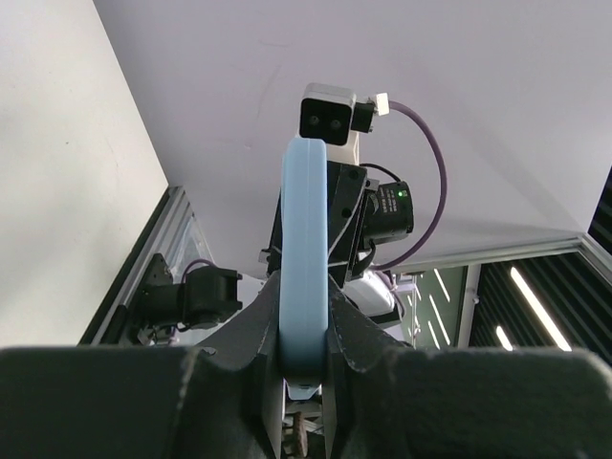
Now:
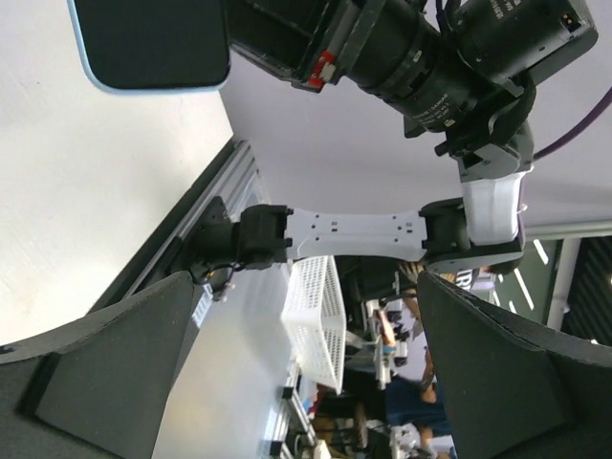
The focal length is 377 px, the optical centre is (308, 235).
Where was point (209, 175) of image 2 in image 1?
[148, 232]
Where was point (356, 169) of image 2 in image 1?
hidden
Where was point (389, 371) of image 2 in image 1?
hidden
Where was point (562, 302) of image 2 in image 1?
[473, 295]
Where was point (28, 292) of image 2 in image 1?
out of view
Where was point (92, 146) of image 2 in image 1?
[33, 241]
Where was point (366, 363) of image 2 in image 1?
hidden
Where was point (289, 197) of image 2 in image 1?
[225, 237]
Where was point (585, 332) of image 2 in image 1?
[492, 319]
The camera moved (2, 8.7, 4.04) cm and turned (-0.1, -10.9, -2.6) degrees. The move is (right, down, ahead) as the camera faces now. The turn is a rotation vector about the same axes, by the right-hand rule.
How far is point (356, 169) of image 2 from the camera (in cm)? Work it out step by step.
In image 1: hidden, so can't triangulate
Depth by eye ≈ 80.9 cm
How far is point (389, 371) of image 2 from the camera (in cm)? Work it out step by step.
In image 1: hidden, so can't triangulate
Depth by eye ≈ 302.2 cm
